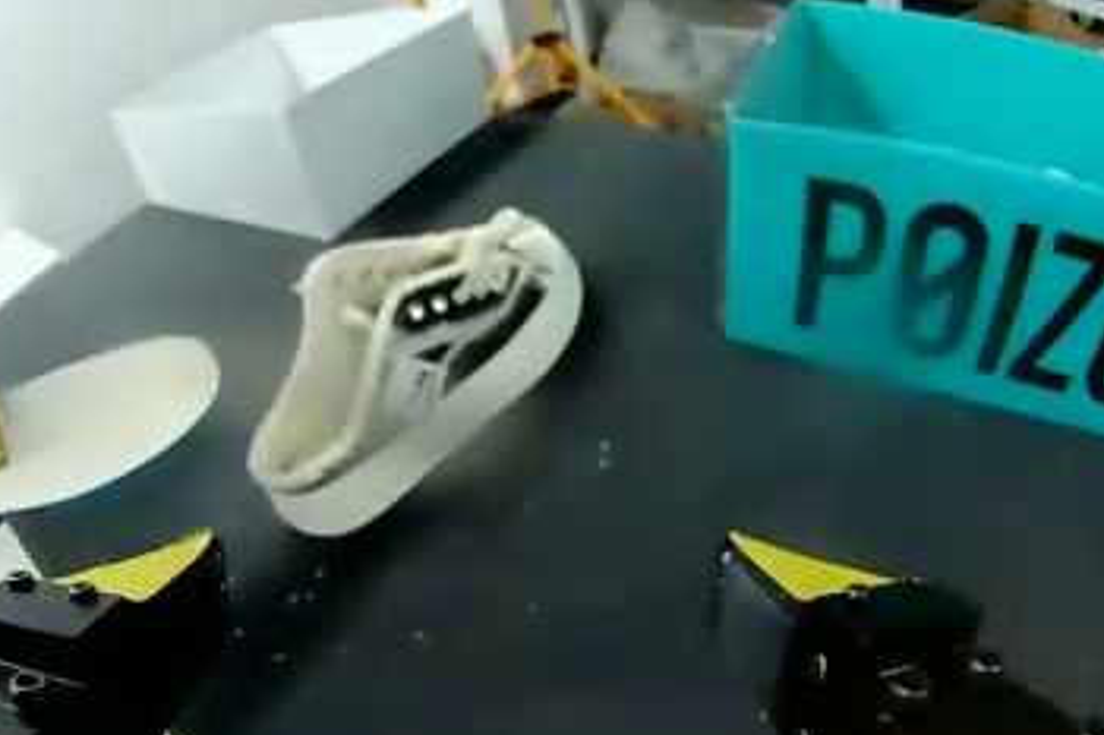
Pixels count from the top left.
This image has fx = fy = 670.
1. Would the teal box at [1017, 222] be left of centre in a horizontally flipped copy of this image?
yes
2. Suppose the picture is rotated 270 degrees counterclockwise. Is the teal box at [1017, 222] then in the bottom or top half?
bottom
